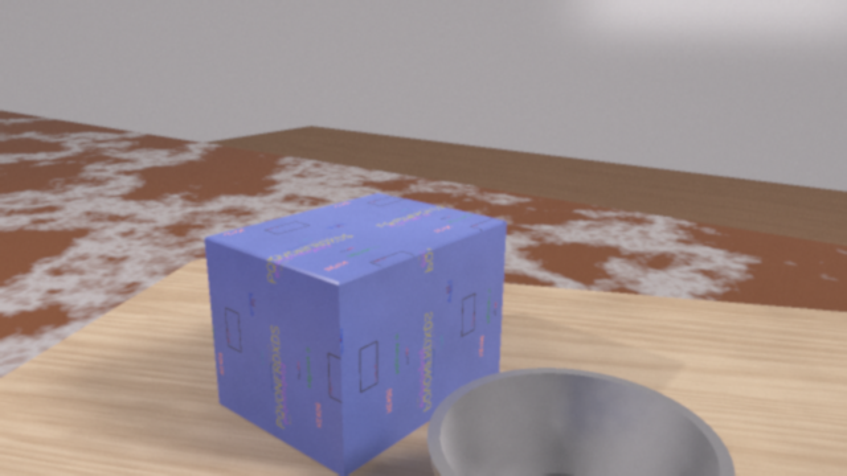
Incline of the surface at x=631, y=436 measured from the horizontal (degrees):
72
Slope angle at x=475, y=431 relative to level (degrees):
73
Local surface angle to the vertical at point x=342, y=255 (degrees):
90
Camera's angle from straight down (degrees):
73
